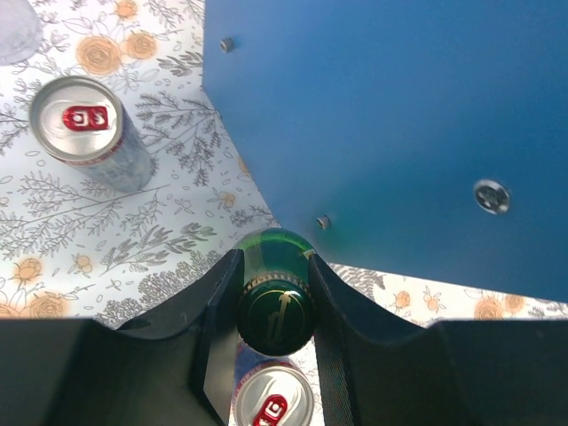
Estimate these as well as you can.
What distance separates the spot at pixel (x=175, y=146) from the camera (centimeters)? The depth is 34.2 centimeters.
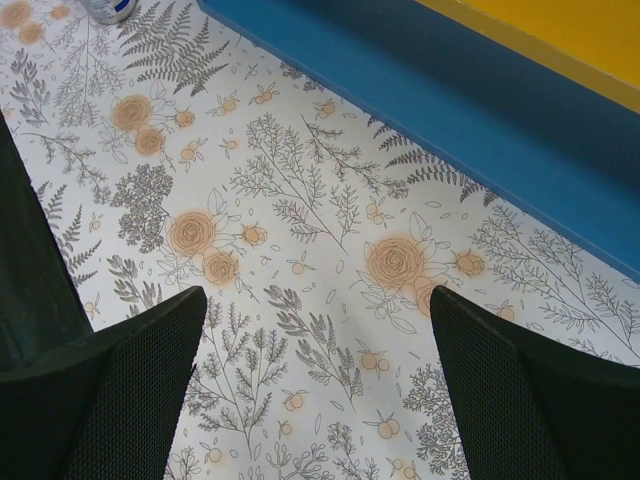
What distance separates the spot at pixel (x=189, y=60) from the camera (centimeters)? The depth is 39.0 centimeters.
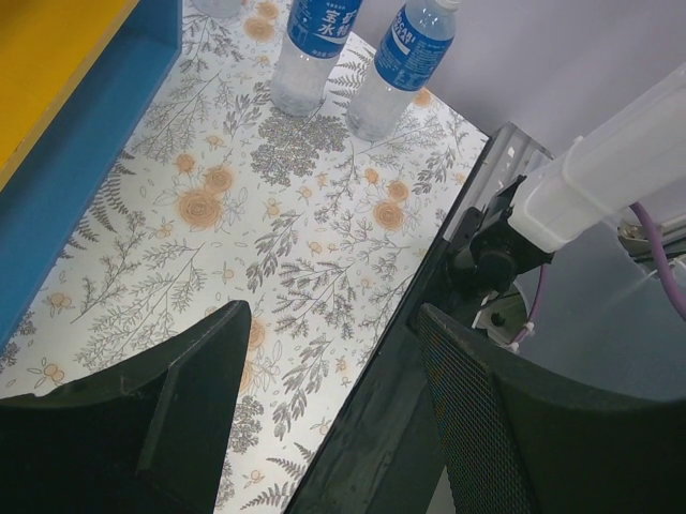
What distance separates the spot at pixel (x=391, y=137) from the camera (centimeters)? The depth is 56.2 centimeters.
